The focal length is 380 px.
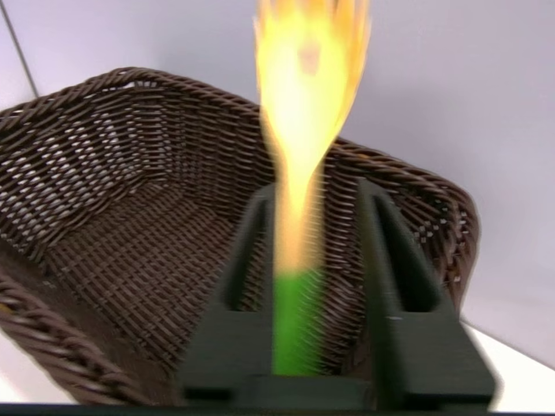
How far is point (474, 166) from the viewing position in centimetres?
22.2

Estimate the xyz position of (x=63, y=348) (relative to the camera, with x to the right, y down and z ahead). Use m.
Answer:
(-0.089, 0.058, 0.156)

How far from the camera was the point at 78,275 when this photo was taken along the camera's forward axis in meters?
0.293

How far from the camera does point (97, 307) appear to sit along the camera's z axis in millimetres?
274

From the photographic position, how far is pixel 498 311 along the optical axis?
264 mm

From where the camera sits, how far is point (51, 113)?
29.3 centimetres

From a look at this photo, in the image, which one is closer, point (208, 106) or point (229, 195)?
point (208, 106)

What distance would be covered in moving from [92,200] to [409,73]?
284 mm

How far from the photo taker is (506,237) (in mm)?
233

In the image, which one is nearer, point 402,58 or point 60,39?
point 402,58

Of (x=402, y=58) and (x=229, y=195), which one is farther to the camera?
(x=229, y=195)

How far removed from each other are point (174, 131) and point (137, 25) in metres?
0.093

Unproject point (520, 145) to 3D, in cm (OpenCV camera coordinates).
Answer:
(13.2, -3.4, 20.2)

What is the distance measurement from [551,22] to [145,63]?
0.993 feet

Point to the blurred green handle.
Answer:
(293, 323)

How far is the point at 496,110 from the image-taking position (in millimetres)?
199

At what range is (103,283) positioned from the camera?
289 mm

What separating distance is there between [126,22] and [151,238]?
0.189 meters
